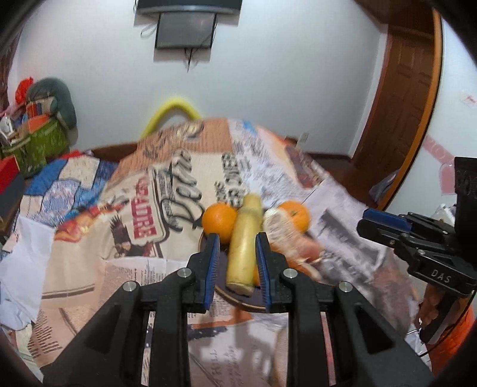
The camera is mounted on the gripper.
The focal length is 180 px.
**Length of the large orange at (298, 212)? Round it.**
6 cm

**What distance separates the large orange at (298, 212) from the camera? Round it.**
28 cm

